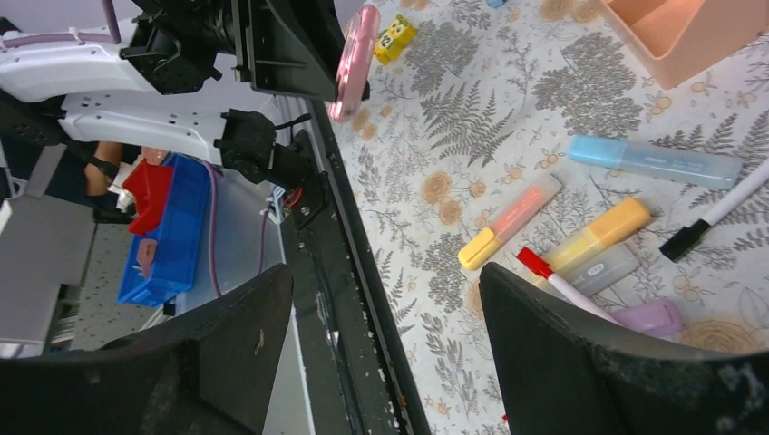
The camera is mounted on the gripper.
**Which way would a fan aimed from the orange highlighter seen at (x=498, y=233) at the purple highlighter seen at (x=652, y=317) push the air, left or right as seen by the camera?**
right

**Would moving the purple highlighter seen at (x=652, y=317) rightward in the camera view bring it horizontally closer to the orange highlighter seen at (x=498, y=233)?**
no

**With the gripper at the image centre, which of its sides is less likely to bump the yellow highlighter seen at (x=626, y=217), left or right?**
left

